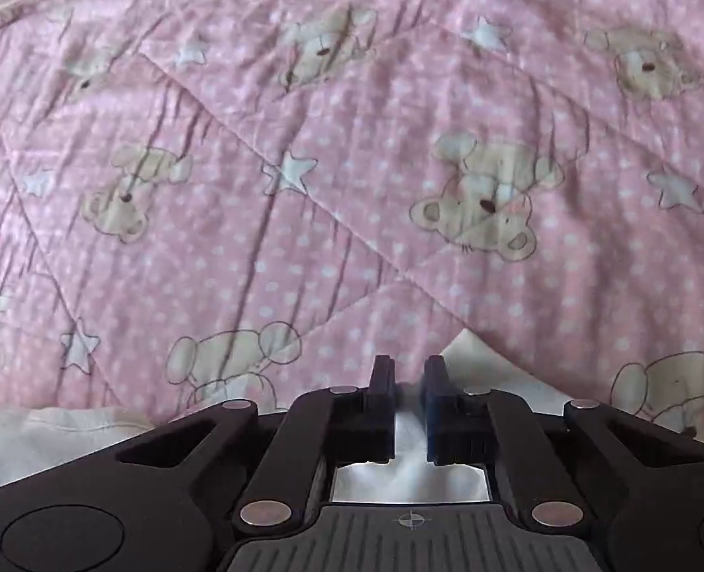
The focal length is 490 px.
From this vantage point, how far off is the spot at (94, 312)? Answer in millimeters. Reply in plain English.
The range from the camera to the spot at (94, 312) is 215 millimeters.
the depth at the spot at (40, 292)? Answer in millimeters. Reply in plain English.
Seen from the camera, the spot at (40, 292) lies at a depth of 228 millimeters.
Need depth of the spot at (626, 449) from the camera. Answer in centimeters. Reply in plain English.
Seen from the camera, the spot at (626, 449) lies at a depth of 6.7 centimeters.
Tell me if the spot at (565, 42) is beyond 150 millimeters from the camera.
Yep.
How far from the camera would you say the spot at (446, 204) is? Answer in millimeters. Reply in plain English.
The spot at (446, 204) appears at a camera distance of 199 millimeters.
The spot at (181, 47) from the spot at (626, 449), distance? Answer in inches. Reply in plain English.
The spot at (181, 47) and the spot at (626, 449) are 12.1 inches apart.
